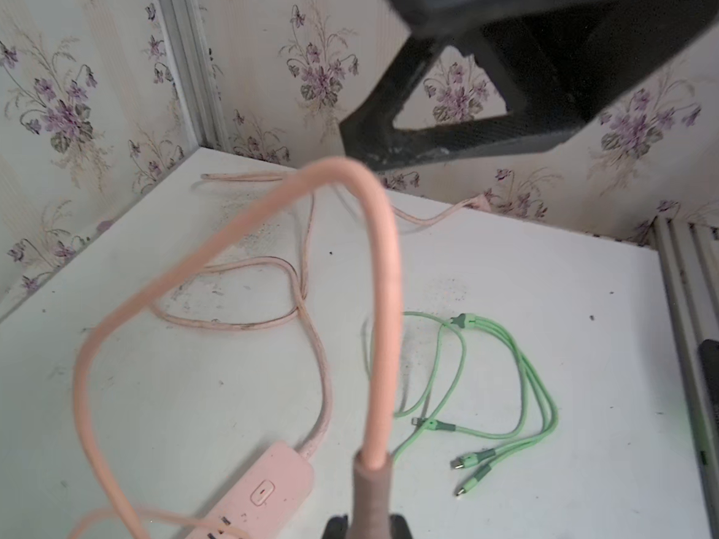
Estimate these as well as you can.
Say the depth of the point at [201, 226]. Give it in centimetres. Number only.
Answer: 56.7
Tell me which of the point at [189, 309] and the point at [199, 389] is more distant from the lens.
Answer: point at [189, 309]
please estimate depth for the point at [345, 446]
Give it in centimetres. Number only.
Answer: 36.0
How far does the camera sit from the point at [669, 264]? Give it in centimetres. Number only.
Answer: 52.9
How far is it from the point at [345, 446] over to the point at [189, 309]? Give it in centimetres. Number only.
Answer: 23.2
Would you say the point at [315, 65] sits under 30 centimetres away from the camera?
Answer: no
